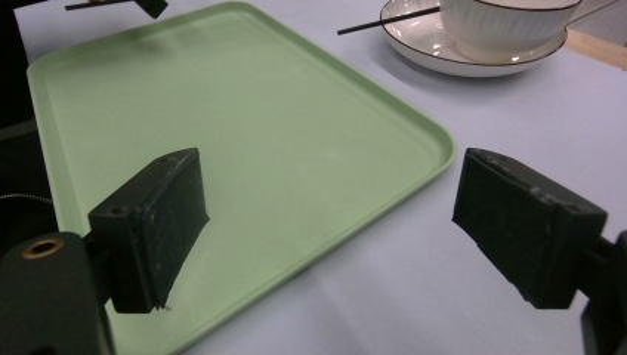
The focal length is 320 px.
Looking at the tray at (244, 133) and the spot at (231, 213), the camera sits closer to the spot at (231, 213).
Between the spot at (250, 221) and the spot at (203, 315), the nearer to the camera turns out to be the spot at (203, 315).
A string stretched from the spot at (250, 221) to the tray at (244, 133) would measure 0.09 m.
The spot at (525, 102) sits 0.29 m from the camera.
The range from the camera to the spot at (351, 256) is 0.20 m.
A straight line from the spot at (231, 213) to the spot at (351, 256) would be 0.08 m long.
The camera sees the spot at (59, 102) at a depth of 0.31 m.
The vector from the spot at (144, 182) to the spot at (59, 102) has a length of 0.32 m.
